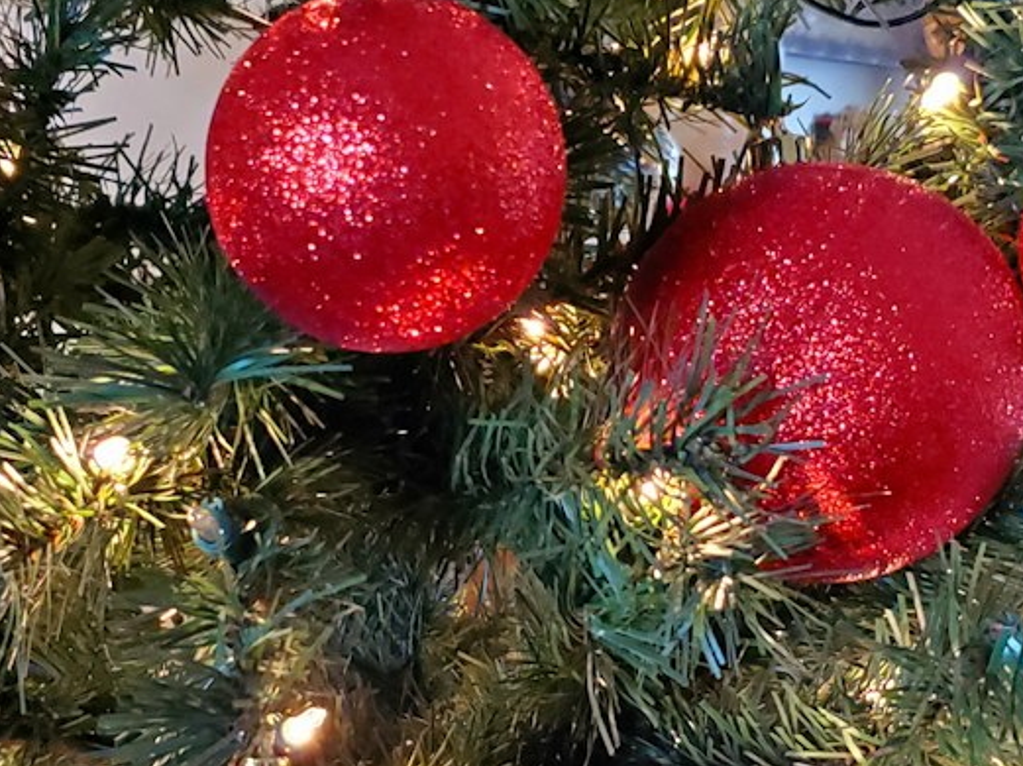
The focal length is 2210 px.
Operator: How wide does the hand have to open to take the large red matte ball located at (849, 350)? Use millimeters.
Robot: 89 millimetres
